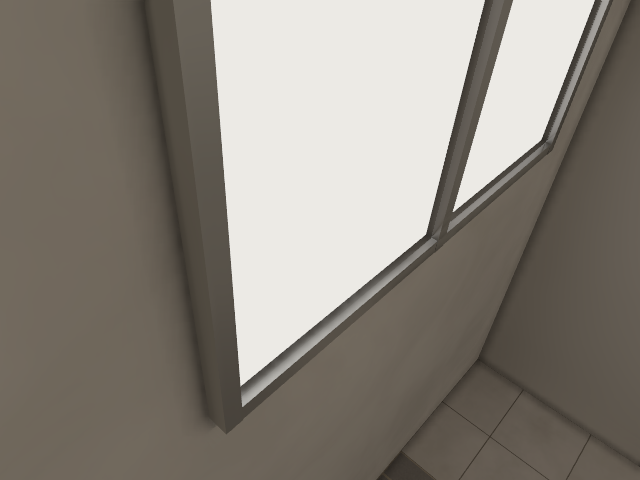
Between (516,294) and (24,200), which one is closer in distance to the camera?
(24,200)

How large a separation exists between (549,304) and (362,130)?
155.1 cm

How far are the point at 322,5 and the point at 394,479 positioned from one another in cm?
180.3

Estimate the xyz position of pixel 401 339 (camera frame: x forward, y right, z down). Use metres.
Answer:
(1.249, 0.195, 0.238)

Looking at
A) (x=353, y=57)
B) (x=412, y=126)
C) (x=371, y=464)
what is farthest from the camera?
(x=371, y=464)

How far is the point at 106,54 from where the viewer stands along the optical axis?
358 mm

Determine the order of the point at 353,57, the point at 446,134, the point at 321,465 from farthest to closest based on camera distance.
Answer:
the point at 321,465
the point at 446,134
the point at 353,57

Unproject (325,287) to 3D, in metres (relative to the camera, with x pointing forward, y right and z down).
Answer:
(0.777, 0.008, 0.071)

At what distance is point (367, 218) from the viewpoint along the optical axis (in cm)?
77.0

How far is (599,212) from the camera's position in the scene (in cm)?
163.1

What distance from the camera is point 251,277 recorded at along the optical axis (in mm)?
613

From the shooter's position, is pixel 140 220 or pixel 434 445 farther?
pixel 434 445

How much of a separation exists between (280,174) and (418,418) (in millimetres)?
1610

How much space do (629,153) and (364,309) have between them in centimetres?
108.3

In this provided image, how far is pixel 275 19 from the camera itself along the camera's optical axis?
44.7 centimetres

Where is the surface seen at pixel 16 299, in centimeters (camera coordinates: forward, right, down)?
(39.8, -23.1, 4.5)

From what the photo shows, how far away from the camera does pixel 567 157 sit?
63.74 inches

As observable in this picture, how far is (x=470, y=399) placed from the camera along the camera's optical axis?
2163 mm

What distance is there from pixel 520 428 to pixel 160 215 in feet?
6.617

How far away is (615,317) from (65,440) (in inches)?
69.47

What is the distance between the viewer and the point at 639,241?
1.589m

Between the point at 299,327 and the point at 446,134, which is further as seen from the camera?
the point at 446,134

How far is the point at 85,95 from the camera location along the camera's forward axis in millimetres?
361
